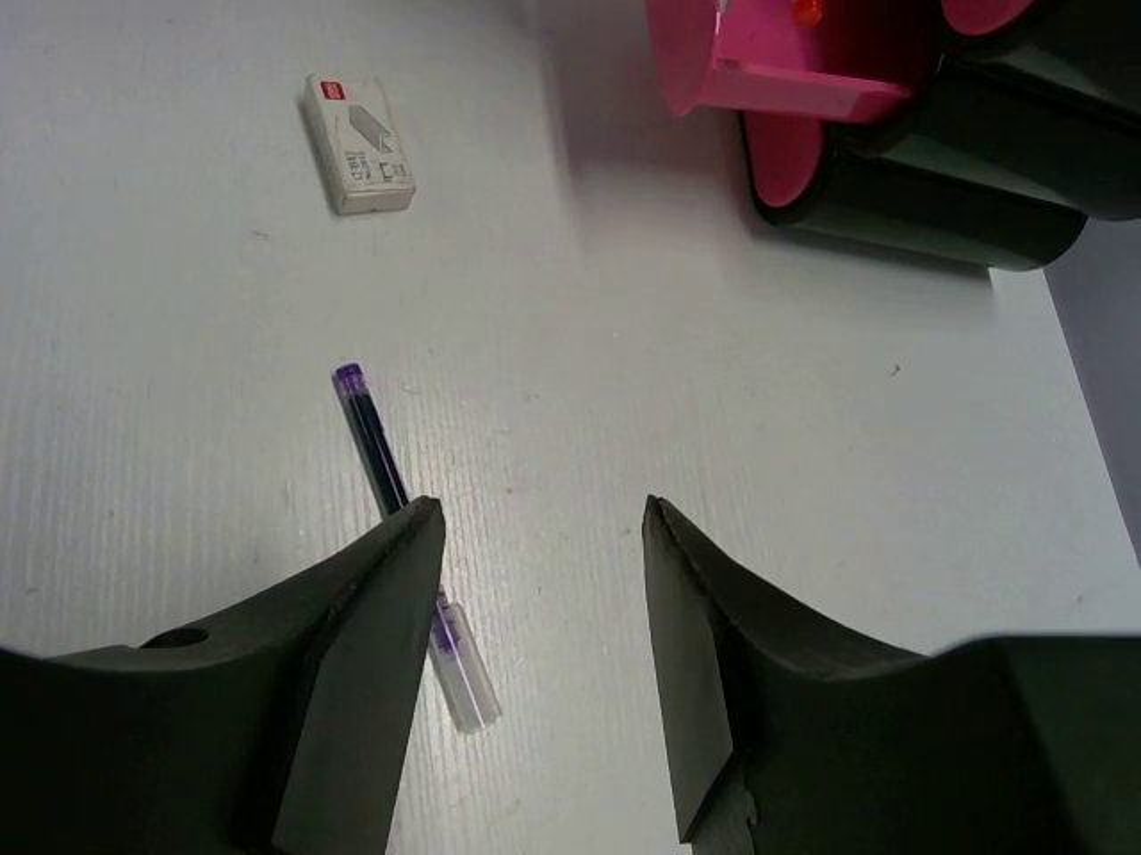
the eraser_width - 32 mm
the eraser real-world length - 55 mm
the pen near [469, 693] distance from the eraser near [362, 155] - 213 mm
the pen near [469, 693] depth value - 254 mm
camera depth of the eraser - 278 mm
